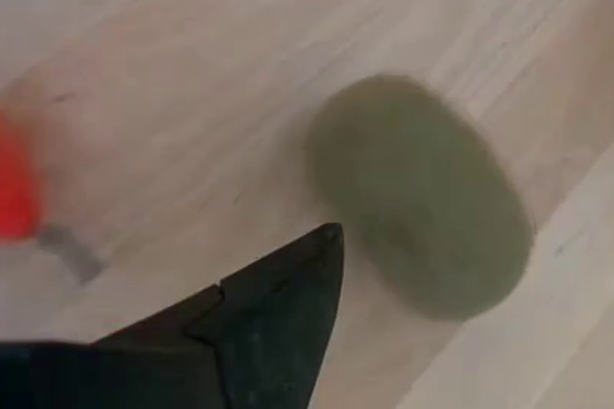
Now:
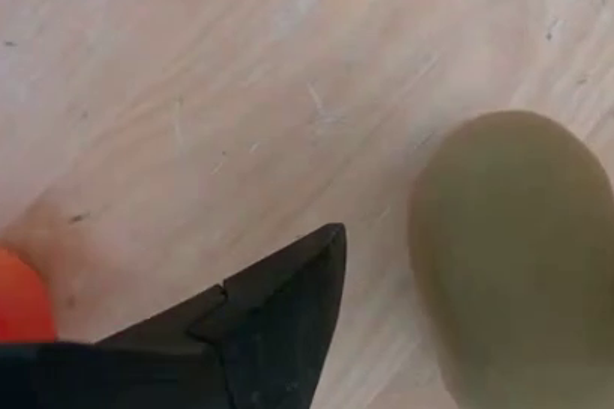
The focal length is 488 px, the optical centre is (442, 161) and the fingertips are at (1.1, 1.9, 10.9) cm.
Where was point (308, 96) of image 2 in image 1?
[282, 25]
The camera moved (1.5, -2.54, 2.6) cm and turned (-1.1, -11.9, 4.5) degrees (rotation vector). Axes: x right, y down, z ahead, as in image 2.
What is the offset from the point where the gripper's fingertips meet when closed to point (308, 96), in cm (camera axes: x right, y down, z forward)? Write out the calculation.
Match in image 1: (282, 25)
Lens distortion: small
With the camera's turn undone = (282, 25) rotated by (1.1, 11.9, -4.5) degrees = (378, 30)
Disparity in x = 378 - 308 = 70 px
Pixels from centre = 378 - 442 = -64 px
Depth = (focal length * move right - pixels from centre * move ahead) / disparity = (488 * 1.5 - (-64) * 2.6) / 70 = (732 - (-166.4)) / 70 = 898.4 / 70 = 12.8 cm
Right of the camera = (x - centre x) * depth / focal length = (308 - 442) * 12.8 / 488 = -3.5 cm
Down from the camera = (y - centre y) * depth / focal length = (96 - 161) * 12.8 / 488 = -1.7 cm
Offset = (right, down, depth) - fingertips = (-3.5, -1.7, 12.8) - (1.1, 1.9, 10.9) = (-4.6, -3.6, 1.9) cm
Between the fingers? no
